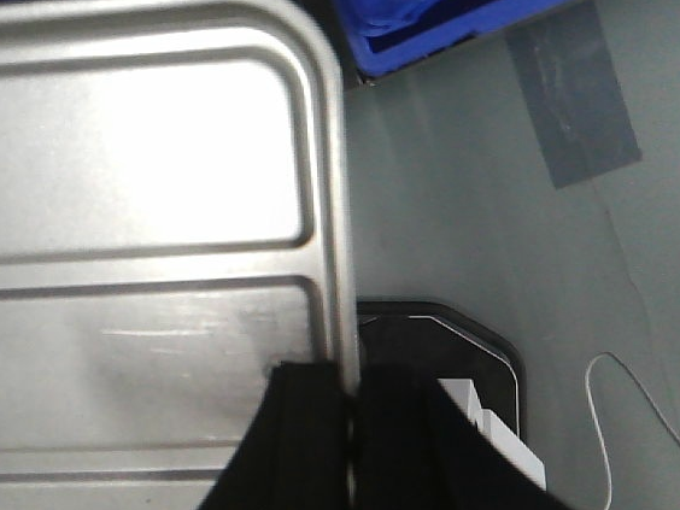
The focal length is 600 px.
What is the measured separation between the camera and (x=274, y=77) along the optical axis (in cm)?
10.9

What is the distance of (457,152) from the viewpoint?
934 mm

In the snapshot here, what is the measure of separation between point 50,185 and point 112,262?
0.019 metres

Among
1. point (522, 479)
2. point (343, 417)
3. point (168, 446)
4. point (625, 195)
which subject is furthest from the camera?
point (625, 195)

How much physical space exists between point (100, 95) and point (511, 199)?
882 mm

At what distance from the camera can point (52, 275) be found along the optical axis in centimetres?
12.1

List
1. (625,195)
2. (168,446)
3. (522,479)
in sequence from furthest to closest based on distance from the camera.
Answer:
(625,195), (168,446), (522,479)

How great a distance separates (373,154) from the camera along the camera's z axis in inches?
39.81

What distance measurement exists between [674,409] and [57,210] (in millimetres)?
1134

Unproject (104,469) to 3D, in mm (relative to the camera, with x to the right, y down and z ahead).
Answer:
(-52, 48, 135)

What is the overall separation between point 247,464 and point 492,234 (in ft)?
2.923

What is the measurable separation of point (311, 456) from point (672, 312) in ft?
3.456

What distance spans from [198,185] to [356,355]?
0.046 metres

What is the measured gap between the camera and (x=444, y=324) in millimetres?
961

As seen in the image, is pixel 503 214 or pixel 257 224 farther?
pixel 503 214

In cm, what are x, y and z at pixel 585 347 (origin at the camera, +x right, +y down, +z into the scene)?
(38.2, 14.5, 93.6)

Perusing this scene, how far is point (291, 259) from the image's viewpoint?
4.76 inches

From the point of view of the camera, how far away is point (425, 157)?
3.163 feet

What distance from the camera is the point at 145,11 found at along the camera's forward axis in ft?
0.365

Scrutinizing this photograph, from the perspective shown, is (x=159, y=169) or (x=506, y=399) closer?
(x=159, y=169)

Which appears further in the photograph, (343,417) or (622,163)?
(622,163)

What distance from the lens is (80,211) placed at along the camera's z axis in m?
0.116

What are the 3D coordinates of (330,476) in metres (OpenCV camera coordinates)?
(-0.001, 0.031, 0.085)
